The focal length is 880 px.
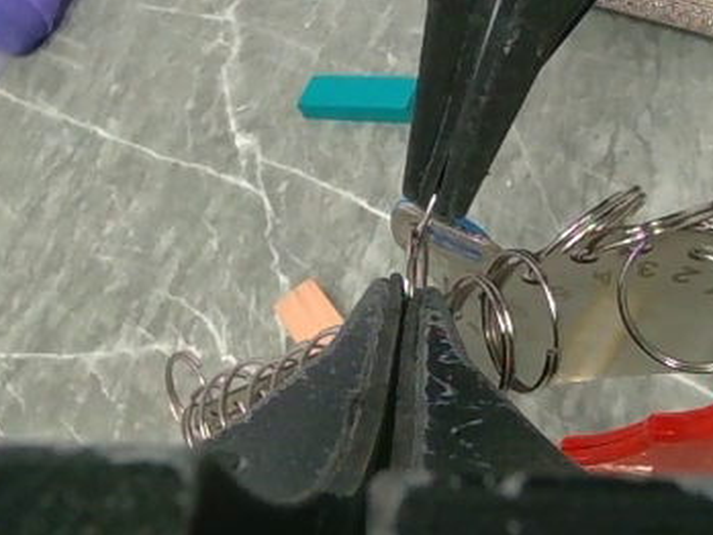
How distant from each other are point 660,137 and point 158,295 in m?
0.285

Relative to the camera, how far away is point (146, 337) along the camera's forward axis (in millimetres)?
492

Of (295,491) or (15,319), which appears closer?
(295,491)

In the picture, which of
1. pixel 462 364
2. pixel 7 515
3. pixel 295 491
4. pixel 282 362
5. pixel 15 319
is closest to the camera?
pixel 7 515

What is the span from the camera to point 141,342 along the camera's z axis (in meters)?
0.491

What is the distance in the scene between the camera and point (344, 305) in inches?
17.68

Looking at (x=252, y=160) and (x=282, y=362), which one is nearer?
(x=282, y=362)

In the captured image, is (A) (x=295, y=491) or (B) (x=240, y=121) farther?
(B) (x=240, y=121)

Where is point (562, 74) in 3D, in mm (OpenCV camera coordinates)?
(115, -108, 477)

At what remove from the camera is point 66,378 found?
499mm

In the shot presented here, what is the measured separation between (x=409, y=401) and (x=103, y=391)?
41.4 centimetres

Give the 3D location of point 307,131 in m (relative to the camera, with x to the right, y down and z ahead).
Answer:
(-0.028, -0.082, 0.534)

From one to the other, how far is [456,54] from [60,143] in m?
0.548

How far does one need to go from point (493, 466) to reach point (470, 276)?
7.2cm

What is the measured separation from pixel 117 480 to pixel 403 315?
96 millimetres

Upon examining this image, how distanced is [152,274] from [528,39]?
422 millimetres

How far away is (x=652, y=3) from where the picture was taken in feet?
1.484

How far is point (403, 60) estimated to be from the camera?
1.759 feet

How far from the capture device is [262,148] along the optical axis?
0.541 meters

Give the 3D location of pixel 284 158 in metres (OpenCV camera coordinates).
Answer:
(-0.041, -0.066, 0.529)

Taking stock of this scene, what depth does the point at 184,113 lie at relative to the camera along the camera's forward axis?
1.939ft

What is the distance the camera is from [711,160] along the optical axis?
1.337 feet

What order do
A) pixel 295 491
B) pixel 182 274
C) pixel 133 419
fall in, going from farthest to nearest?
pixel 182 274
pixel 133 419
pixel 295 491
